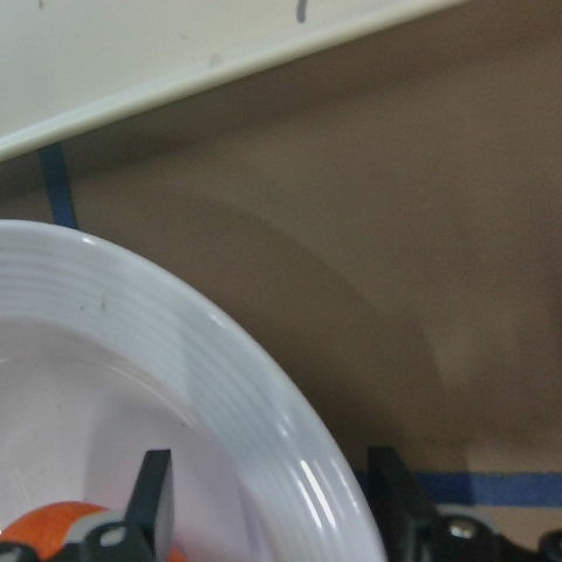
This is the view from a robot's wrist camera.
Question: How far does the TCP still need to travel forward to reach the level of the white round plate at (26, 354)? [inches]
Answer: 1.1 inches

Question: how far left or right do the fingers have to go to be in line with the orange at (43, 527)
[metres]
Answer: left: 0.069 metres

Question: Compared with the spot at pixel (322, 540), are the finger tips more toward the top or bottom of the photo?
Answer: top

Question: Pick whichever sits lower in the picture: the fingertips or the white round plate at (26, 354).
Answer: the fingertips

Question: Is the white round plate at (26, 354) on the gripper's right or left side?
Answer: left

